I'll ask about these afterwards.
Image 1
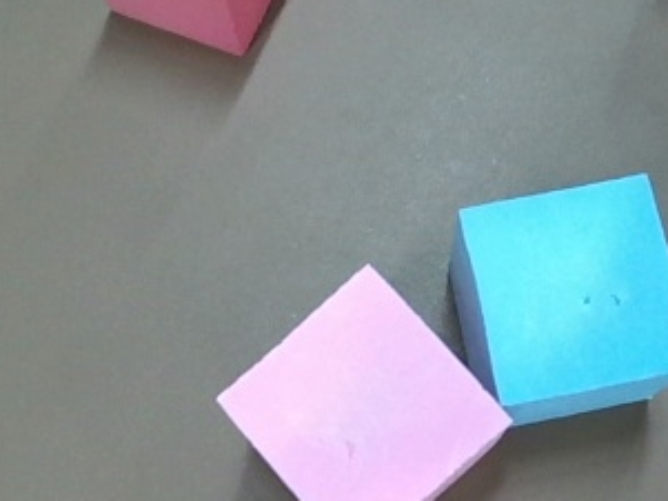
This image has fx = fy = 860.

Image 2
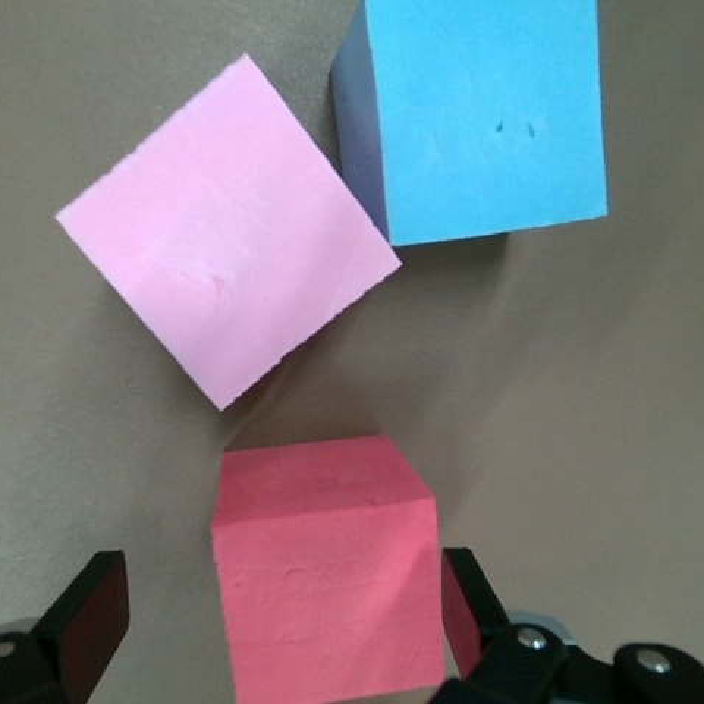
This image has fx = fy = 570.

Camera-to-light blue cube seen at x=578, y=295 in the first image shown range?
9.8 inches
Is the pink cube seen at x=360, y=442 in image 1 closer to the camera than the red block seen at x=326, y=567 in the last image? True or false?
False
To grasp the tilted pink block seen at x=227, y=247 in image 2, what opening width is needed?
2.3 inches
